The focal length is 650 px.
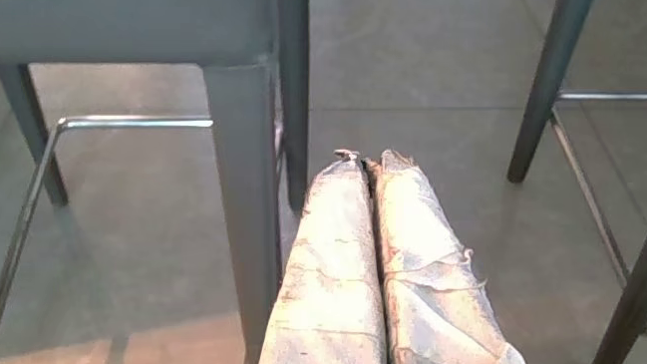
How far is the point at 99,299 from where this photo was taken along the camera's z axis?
2.932 ft

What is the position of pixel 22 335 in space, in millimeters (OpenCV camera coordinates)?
(-405, 207, 849)

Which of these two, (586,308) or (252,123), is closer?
(252,123)

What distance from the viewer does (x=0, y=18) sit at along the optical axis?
1.189ft

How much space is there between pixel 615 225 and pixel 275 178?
0.765 m

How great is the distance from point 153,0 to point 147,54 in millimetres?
36

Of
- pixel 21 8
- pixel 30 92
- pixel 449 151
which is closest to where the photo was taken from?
pixel 21 8

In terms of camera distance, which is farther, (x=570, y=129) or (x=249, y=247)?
(x=570, y=129)

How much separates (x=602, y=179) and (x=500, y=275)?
1.003ft

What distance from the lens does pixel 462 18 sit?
1.520 metres

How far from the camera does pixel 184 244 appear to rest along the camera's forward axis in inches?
38.47

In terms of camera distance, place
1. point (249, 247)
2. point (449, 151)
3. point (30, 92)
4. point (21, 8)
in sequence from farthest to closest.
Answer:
point (449, 151) > point (30, 92) > point (249, 247) > point (21, 8)

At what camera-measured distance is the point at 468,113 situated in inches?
49.23

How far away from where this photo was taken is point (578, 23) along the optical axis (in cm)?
89.7

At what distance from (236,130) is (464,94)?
3.102 ft

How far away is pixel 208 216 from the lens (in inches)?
40.35

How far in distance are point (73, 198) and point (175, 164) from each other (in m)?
0.179

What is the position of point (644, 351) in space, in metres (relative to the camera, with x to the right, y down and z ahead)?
(0.433, 0.229, 0.860)

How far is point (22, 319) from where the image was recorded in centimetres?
86.8

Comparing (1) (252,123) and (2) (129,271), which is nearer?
(1) (252,123)

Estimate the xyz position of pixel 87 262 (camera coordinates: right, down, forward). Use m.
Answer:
(-0.350, 0.120, 0.946)

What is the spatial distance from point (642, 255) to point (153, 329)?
60.6 cm

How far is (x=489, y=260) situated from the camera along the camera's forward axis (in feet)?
3.198
